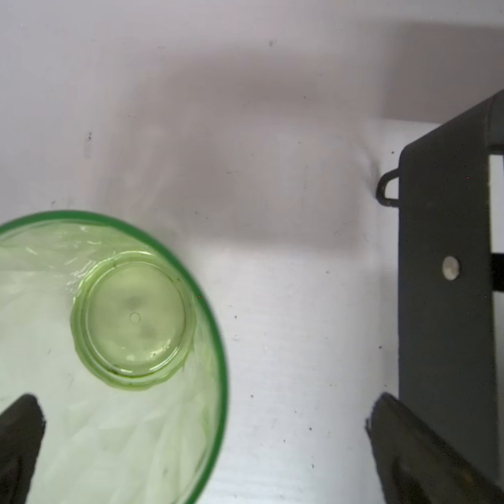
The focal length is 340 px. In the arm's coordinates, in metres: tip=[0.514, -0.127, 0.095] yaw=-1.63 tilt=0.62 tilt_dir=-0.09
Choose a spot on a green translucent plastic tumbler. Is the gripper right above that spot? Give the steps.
Green translucent plastic tumbler: at (67, 313)
Spot straight below the gripper: (196, 349)
Error right in the picture ~ -0.067 m
Error up in the picture ~ 0.017 m
Picture right, in the arm's axes = (cos(yaw), sin(yaw)) = (cos(-1.63), sin(-1.63)) = (-0.059, -0.998)
Picture up, in the arm's axes = (-sin(yaw), cos(yaw)) = (0.998, -0.059)
Move = error right * picture right + error up * picture up = -0.067 * (-0.059, -0.998) + 0.017 * (0.998, -0.059) = (0.021, 0.066) m
Target = tip + move = (0.514, -0.127) + (0.021, 0.066) = (0.535, -0.061) m
Distance to move = sqrt(0.021**2 + 0.066**2) = 0.069 m
Lined up (within 0.02 m)? 0.069 >= 0.02, so no
